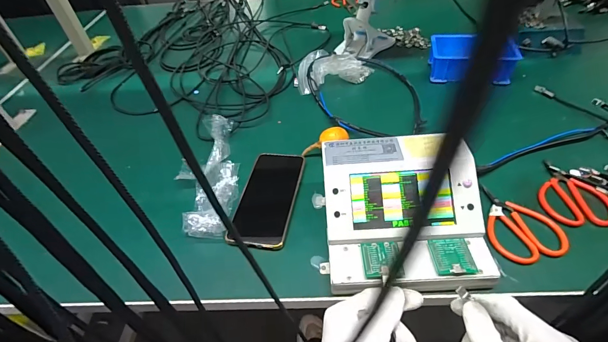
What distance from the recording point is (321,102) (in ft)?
1.962

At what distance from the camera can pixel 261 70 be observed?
0.716 metres

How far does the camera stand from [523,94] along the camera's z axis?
1.901ft

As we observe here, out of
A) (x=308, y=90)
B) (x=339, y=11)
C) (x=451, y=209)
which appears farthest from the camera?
(x=339, y=11)

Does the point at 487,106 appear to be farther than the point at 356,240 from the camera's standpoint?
Yes

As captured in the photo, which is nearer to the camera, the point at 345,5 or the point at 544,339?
the point at 544,339

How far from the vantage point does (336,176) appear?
374 mm

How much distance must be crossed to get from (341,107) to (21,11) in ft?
4.341

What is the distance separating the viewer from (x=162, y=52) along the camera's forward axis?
2.648ft

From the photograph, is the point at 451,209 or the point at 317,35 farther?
the point at 317,35

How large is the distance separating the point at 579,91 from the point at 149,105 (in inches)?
31.76

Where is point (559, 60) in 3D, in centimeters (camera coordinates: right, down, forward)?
(50.4, -21.8, 64.9)

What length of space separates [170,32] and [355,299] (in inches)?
33.99

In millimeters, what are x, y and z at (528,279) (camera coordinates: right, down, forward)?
(236, 114, 345)

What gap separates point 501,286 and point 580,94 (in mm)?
408

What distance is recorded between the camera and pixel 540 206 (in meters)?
0.407

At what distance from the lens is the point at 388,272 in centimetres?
33.2

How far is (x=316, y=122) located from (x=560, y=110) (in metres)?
0.396

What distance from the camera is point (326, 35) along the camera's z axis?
2.667 feet

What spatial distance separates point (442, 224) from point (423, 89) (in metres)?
0.336

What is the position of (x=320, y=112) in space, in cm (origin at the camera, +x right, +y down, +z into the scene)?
(2.9, -10.3, 58.3)

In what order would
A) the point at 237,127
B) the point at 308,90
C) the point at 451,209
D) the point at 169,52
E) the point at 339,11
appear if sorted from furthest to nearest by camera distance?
the point at 339,11 → the point at 169,52 → the point at 308,90 → the point at 237,127 → the point at 451,209

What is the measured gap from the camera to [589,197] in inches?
16.08
